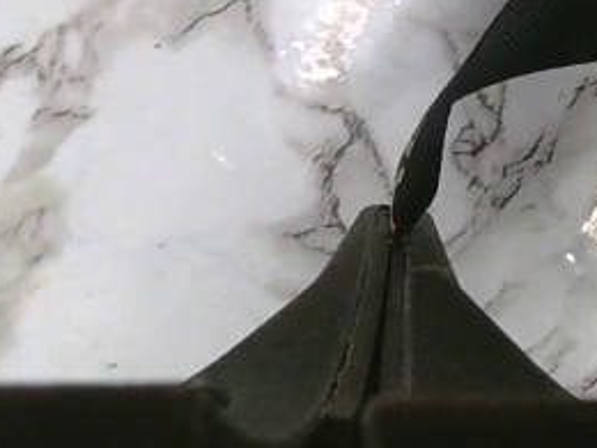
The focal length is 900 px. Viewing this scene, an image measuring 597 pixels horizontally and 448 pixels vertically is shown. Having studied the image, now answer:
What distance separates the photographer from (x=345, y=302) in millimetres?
103

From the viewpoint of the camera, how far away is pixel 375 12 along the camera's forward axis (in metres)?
0.151

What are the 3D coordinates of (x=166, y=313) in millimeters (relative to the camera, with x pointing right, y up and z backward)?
(-27, -18, -197)

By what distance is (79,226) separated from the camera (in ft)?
0.632

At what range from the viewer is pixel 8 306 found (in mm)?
209

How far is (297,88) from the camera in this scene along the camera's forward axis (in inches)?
6.39

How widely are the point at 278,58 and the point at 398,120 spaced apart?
0.079 feet

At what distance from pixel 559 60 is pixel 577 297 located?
5.1cm

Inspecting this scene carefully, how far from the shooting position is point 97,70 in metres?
0.173

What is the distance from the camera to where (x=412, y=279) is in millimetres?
110

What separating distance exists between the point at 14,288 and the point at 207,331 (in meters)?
0.044

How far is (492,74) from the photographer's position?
14.3 cm

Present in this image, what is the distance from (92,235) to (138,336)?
2.5cm

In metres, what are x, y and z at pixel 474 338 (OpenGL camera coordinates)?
(0.018, -0.011, -0.091)

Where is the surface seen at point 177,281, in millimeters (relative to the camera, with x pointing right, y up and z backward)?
(-24, -11, -192)

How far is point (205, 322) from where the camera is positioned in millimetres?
196
